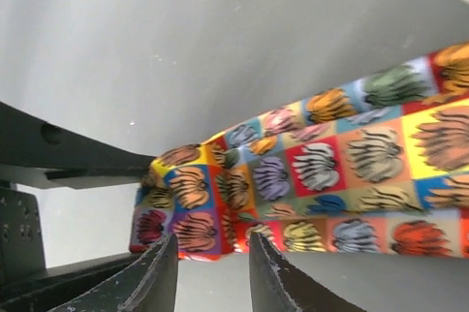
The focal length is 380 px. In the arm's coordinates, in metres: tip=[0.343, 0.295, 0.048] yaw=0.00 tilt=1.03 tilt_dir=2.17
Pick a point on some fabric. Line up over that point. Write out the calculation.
Fabric: at (404, 160)
Going straight down, the gripper lands at: (236, 236)
Error right in the picture: about 0.065 m
Error up in the picture: about 0.033 m
Picture right, in the arm's axes = (cos(yaw), sin(yaw)) = (cos(0.00), sin(0.00)) = (1.000, 0.000)
Picture up, in the arm's axes = (-sin(yaw), cos(yaw)) = (0.000, 1.000)
Move = error right * picture right + error up * picture up = 0.065 * (1.000, 0.000) + 0.033 * (0.000, 1.000) = (0.065, 0.033) m
New position = tip + move = (0.343, 0.295) + (0.065, 0.033) = (0.408, 0.328) m
Length of the move = sqrt(0.065^2 + 0.033^2) = 0.073 m
Lined up before the move (within 0.02 m)? 0.073 >= 0.02, so no
